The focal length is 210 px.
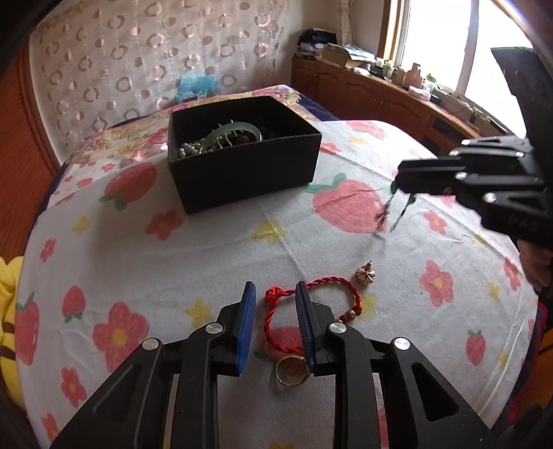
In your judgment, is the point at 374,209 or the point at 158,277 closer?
the point at 158,277

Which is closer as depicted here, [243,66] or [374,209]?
[374,209]

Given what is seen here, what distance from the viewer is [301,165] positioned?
7.27 inches

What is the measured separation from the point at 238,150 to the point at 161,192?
104 millimetres

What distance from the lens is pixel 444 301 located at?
0.136 meters

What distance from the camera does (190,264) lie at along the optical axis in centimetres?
14.9

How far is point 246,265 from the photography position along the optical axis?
0.152 meters

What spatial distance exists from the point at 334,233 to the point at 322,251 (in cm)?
2.2

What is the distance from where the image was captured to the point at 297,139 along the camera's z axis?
161 millimetres

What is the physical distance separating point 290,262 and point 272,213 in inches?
1.94

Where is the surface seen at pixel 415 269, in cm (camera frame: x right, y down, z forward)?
(12.1, 3.0, 15.4)

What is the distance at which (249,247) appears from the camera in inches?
6.33

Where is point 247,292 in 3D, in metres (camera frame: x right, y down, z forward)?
(-0.015, 0.030, 0.110)

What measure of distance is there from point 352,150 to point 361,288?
199 millimetres

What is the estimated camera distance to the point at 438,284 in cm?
14.6

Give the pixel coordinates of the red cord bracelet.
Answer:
[273,295]

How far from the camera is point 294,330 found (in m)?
0.125

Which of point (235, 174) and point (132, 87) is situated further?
point (132, 87)
